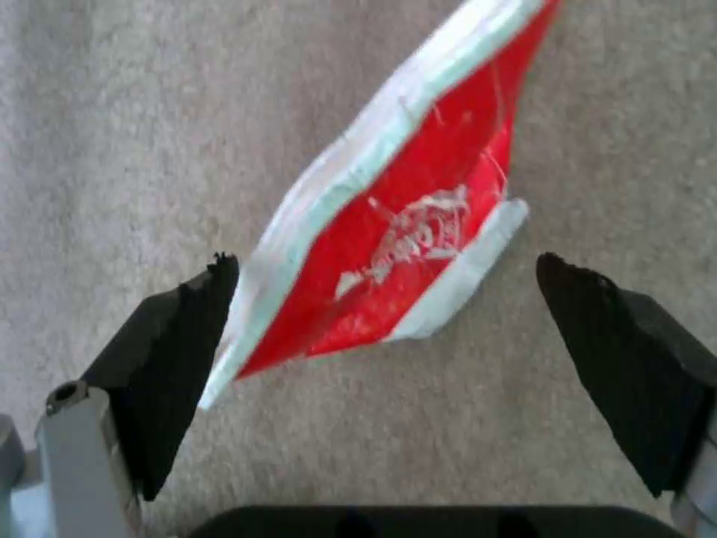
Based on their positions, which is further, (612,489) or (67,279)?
(67,279)

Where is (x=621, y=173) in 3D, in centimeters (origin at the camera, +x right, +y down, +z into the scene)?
(11.9, -3.3, 16.3)

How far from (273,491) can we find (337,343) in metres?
0.10

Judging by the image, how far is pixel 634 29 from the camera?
0.16 m

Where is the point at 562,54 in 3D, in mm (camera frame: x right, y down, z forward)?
(93, -74, 165)

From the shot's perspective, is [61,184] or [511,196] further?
[61,184]

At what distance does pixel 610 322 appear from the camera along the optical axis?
90 mm

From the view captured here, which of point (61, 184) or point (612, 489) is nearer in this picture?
point (612, 489)

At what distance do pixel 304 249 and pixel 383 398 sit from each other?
4.05 inches

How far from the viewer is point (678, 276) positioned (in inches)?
6.35

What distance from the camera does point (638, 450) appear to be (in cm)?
8.4

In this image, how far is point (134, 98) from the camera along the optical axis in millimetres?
230

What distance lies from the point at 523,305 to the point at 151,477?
0.16 metres

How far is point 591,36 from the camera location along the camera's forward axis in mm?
162

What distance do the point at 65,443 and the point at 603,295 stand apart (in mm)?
119

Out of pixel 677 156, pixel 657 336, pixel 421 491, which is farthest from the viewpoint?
pixel 421 491

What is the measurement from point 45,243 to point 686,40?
38.8 cm

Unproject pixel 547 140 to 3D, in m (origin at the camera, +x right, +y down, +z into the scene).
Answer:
(0.088, -0.046, 0.170)

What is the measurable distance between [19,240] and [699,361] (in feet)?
1.25

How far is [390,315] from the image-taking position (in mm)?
178

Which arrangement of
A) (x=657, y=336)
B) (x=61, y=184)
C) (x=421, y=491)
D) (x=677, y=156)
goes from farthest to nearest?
(x=61, y=184) → (x=421, y=491) → (x=677, y=156) → (x=657, y=336)

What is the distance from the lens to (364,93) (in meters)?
0.19

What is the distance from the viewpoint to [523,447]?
0.19 meters
